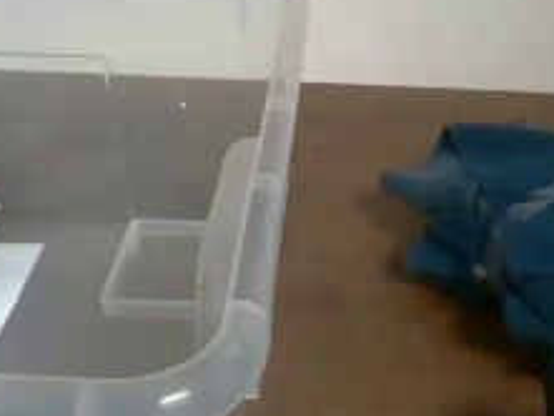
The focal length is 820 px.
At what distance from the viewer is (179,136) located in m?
0.417

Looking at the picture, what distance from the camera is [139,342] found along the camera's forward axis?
1.216 feet

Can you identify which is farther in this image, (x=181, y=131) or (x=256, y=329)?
(x=181, y=131)

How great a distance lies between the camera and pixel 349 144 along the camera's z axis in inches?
21.30

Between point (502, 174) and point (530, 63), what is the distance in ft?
0.805

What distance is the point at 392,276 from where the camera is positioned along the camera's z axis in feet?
1.369

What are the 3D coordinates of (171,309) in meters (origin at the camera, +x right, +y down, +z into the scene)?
(-0.048, 0.047, 0.388)

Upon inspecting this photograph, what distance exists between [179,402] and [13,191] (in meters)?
0.316

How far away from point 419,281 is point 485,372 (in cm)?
6.8

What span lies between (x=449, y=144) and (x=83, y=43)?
19.8 centimetres

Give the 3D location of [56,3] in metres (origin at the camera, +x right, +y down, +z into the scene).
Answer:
(-0.104, -0.097, 0.388)

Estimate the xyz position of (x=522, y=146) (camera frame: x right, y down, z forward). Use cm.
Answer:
(12.9, -3.2, 41.7)

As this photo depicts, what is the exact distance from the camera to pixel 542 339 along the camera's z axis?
1.067ft

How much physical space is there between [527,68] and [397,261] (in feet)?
0.851

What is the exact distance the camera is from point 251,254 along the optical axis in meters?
0.185

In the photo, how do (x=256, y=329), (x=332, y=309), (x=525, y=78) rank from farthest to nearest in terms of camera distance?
(x=525, y=78) → (x=332, y=309) → (x=256, y=329)

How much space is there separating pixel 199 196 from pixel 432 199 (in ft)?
0.401

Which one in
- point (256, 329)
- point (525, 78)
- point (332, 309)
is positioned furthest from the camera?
point (525, 78)

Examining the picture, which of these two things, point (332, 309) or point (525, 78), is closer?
point (332, 309)

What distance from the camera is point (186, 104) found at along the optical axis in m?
0.408

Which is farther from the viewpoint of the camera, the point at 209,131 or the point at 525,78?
the point at 525,78

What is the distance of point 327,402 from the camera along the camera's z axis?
1.126 ft

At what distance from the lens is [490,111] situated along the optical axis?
1.918 feet
